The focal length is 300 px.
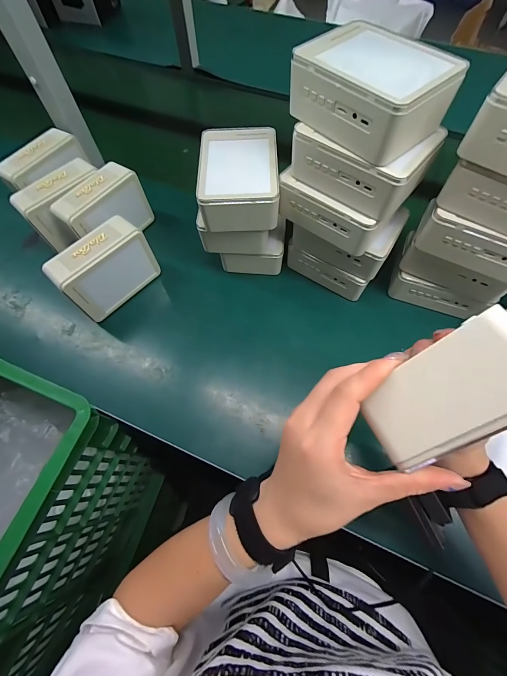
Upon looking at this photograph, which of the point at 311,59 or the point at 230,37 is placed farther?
the point at 230,37

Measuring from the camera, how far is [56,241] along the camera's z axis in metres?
0.490

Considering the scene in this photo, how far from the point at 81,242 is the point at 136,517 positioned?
0.577 metres

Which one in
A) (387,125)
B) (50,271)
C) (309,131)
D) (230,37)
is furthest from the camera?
(230,37)

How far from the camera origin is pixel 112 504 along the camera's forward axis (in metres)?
0.548

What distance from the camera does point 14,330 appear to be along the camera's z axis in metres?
0.478

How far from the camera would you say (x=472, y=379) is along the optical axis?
6.52 inches

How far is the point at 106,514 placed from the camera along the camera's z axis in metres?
0.536

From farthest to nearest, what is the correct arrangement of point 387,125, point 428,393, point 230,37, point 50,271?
1. point 230,37
2. point 50,271
3. point 387,125
4. point 428,393

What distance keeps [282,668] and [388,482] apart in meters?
0.160

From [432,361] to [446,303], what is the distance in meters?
0.347

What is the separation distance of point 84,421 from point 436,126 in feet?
1.673

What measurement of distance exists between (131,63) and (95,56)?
0.357 ft

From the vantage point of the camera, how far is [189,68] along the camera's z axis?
0.770 m

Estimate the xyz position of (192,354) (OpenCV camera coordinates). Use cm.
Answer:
(-10.6, 2.8, 51.9)

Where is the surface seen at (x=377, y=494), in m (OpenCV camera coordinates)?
(0.081, 0.102, 0.195)

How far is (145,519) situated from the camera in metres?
0.671

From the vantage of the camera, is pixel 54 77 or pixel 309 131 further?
pixel 54 77

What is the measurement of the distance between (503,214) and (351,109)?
0.641 feet

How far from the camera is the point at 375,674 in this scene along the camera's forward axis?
0.691 feet

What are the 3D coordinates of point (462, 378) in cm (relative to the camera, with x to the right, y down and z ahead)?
(11.7, 2.3, 16.8)

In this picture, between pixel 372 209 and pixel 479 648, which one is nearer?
pixel 372 209

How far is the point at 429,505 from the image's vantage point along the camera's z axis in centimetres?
27.2
